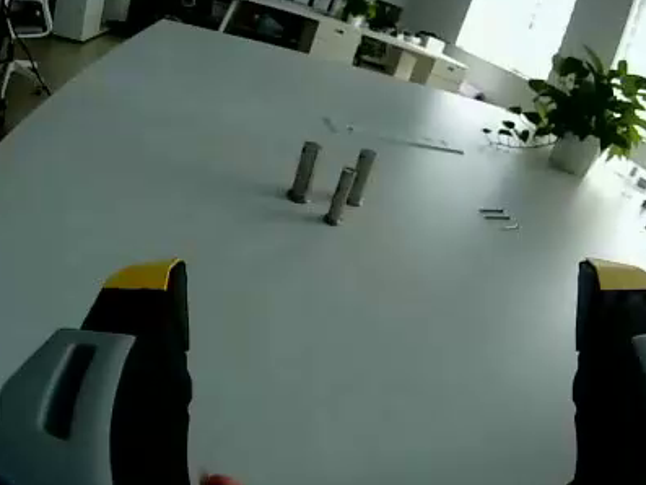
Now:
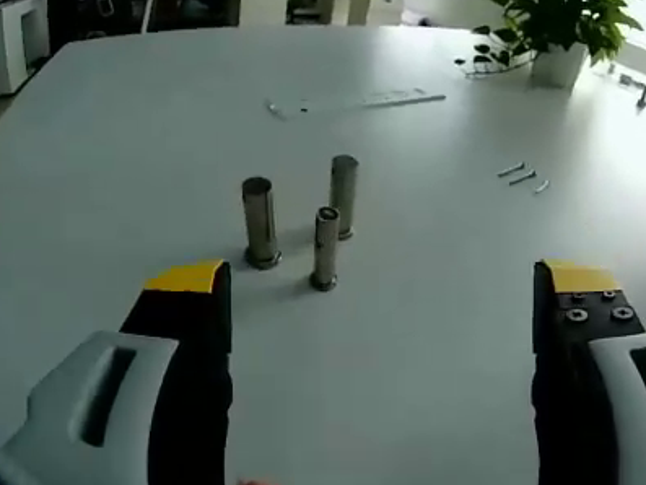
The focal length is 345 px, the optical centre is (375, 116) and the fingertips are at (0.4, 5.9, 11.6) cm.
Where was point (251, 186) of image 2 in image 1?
[308, 146]
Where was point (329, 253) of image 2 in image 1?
[340, 203]
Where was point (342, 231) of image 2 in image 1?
[352, 199]
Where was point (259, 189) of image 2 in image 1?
[312, 149]
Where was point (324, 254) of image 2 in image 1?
[338, 201]
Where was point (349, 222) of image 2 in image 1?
[358, 196]
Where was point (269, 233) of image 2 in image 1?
[308, 181]
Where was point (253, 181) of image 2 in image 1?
[310, 144]
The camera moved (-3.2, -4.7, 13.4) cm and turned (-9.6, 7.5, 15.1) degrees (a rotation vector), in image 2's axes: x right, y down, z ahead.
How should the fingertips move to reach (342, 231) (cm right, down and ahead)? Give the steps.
In image 1: (352, 199)
Lens distortion: small
Without the rotation = (352, 199) rotated by (9.6, -7.5, -15.1) degrees = (322, 150)
Parallax in y = 150 - 231 = -81 px
Pixels from centre = 150 - 116 = 34 px
Depth = (focal length * move down - pixels from centre * move ahead) / parallax = (345 * (-4.7) - 34 * 13.4) / (-81) = (-1621.5 - 455.6) / (-81) = -2077.1 / (-81) = 25.6 cm
Right of the camera ≈ -2.6 cm
Down from the camera ≈ 9.0 cm
From the fingertips = (right, down, depth) - fingertips = (-2.6, 9.0, 25.6) - (0.4, 5.9, 11.6) = (-3.0, 3.1, 14.0) cm
Between the fingers? no
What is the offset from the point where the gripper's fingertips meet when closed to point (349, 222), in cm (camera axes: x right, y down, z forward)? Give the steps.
In image 1: (358, 196)
Lens distortion: small
Without the rotation = (358, 196) rotated by (9.6, -7.5, -15.1) degrees = (327, 145)
Parallax in y = 145 - 222 = -77 px
Pixels from centre = 145 - 116 = 29 px
Depth = (focal length * move down - pixels from centre * move ahead) / parallax = (345 * (-4.7) - 29 * 13.4) / (-77) = (-1621.5 - 388.6) / (-77) = -2010.1 / (-77) = 26.1 cm
Right of the camera ≈ -2.1 cm
Down from the camera ≈ 8.3 cm
From the fingertips = (right, down, depth) - fingertips = (-2.1, 8.3, 26.1) - (0.4, 5.9, 11.6) = (-2.5, 2.4, 14.5) cm
Between the fingers? no
